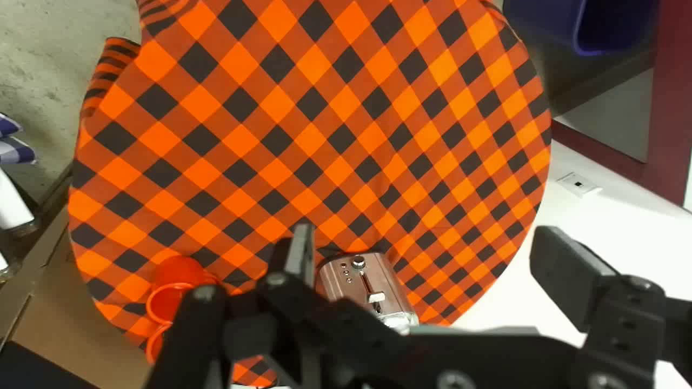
(1) What's the z-distance of the spot at (x=295, y=171) from the camera?
[A] 68.4 centimeters
[B] 34.5 centimeters
Solution: A
(2) Calculate the distance from the spot at (x=130, y=279) to the spot at (x=663, y=20).
[A] 65.1 centimeters
[B] 121.9 centimeters
Solution: B
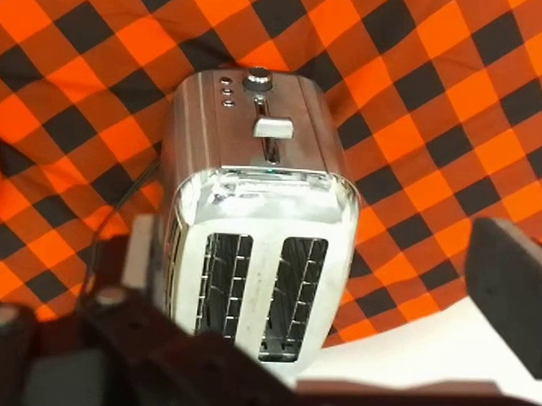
(3) What's the z-distance of the spot at (x=114, y=7) from the camera?
[A] 593.8 centimeters
[B] 123.3 centimeters
[C] 270.5 centimeters
[D] 56.2 centimeters
Solution: D
(4) Calculate the distance from the spot at (x=55, y=350) to the spot at (x=211, y=266).
[A] 41.0 centimeters
[B] 29.3 centimeters
Solution: A
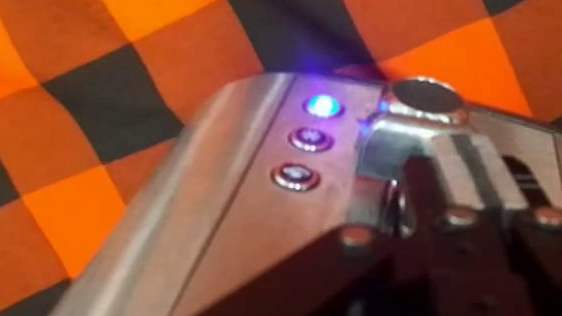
(5) What's the z-distance of the spot at (x=64, y=74) from the camera?
[A] 6.5 centimeters
[B] 17.8 centimeters
[C] 29.4 centimeters
[D] 10.7 centimeters
Solution: C
(6) Calculate the distance from the spot at (x=64, y=74) to the spot at (x=48, y=89). In cm, please.
Solution: 1.0 centimeters
